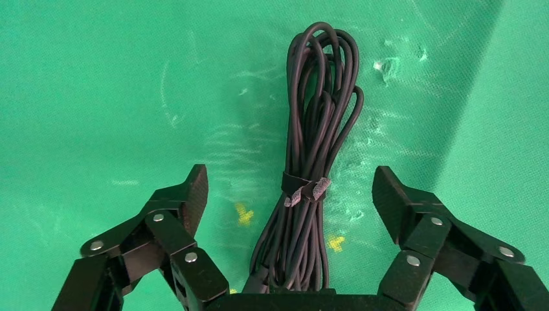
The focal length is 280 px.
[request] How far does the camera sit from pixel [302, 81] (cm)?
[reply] 14 cm
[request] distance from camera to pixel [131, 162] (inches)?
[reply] 6 in
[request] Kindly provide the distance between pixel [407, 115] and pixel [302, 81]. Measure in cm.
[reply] 6 cm
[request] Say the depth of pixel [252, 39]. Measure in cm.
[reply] 15 cm
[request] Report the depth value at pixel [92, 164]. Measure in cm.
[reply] 16 cm
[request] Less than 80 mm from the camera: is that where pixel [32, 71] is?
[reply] no
